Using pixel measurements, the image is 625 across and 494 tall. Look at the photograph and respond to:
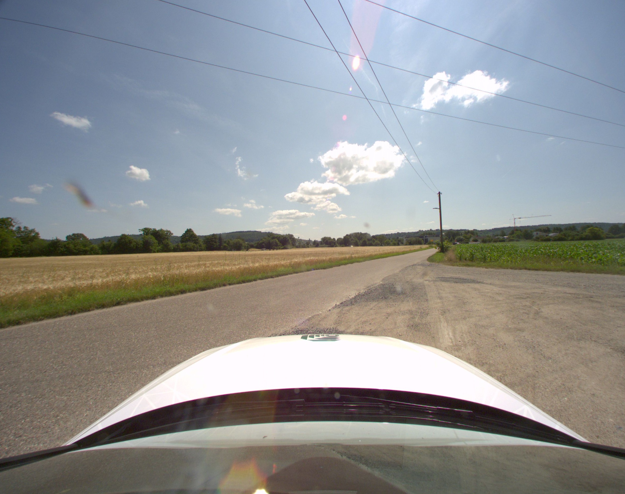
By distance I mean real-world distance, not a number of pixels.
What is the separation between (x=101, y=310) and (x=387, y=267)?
13.0m

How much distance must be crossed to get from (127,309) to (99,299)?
959mm

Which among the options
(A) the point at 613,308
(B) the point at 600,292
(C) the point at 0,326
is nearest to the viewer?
(C) the point at 0,326

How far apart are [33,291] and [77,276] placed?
235 cm

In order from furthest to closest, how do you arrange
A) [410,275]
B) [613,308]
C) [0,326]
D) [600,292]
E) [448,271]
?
[448,271] → [410,275] → [600,292] → [613,308] → [0,326]

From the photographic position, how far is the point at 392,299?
6.22 metres

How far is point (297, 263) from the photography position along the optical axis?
15.4 metres

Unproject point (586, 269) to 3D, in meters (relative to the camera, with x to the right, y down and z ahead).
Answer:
(11.38, 1.00, 9.89)

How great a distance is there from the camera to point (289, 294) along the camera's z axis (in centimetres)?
708

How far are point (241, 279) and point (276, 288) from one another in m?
2.14

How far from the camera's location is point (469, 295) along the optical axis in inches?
258

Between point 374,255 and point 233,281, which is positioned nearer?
point 233,281

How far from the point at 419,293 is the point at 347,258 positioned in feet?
48.2

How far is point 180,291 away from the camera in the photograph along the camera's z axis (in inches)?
290

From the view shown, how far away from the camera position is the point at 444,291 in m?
7.15

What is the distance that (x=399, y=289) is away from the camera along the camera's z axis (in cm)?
747

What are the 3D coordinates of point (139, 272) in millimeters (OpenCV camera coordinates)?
(-7218, 1076, 9504)

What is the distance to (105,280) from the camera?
7.37m

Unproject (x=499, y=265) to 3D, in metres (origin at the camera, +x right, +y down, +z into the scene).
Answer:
(9.84, 1.04, 12.59)

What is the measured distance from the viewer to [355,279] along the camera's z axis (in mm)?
9939

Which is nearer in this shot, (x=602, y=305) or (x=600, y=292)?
(x=602, y=305)

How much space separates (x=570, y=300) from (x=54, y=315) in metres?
11.9

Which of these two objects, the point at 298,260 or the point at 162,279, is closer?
the point at 162,279
